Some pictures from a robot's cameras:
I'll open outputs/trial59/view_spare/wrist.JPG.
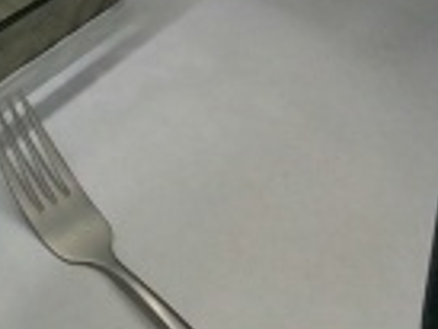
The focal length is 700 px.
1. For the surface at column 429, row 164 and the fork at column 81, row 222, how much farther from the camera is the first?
6.6 centimeters
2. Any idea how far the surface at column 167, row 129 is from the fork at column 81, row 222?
5.8 centimeters
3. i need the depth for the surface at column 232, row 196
26.2 centimeters
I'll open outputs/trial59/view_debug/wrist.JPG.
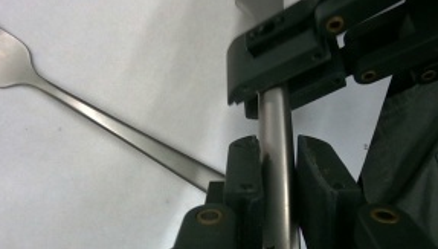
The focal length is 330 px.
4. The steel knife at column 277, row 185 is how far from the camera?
8.8 centimeters
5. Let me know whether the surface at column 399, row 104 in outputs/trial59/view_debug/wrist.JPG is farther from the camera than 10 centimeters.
yes
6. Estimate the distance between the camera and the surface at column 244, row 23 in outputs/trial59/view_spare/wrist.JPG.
32.9 centimeters
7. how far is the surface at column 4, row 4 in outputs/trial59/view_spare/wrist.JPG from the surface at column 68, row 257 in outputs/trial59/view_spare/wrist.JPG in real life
12.6 centimeters
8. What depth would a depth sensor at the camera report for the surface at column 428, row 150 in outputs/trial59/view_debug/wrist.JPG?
23.0 centimeters
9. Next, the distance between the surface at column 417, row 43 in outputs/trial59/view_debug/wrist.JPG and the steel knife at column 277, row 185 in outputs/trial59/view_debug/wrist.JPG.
6.6 centimeters
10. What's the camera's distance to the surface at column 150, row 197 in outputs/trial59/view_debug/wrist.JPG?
15.4 centimeters
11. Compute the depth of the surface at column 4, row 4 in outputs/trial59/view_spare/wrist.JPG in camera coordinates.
29.0 centimeters
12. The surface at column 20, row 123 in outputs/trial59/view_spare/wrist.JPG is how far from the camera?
25.1 centimeters
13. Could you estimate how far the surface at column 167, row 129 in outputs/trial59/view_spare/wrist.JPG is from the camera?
27.5 centimeters
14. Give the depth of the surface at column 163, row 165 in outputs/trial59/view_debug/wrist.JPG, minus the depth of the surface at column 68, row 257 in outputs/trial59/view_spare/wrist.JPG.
-7.1 centimeters
